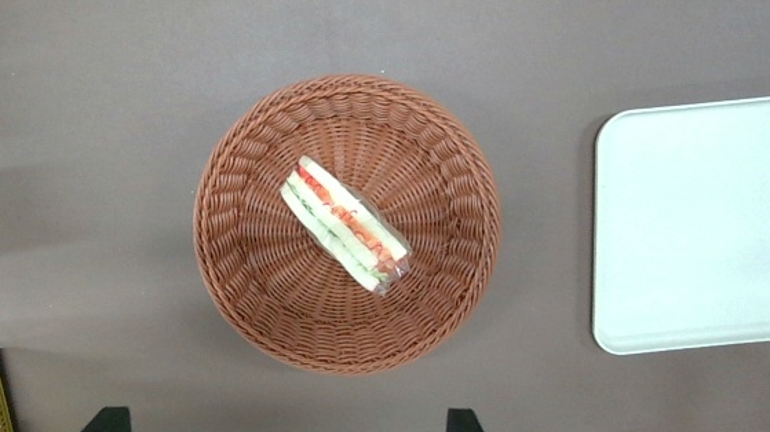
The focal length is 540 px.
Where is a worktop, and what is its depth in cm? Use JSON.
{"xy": [97, 73], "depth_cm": 52.8}
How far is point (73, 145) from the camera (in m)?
0.54
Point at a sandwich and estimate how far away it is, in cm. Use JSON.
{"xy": [346, 222], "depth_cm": 47.0}
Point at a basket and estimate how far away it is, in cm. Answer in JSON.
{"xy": [250, 295], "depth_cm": 55.4}
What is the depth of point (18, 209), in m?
0.56
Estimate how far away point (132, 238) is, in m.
0.56
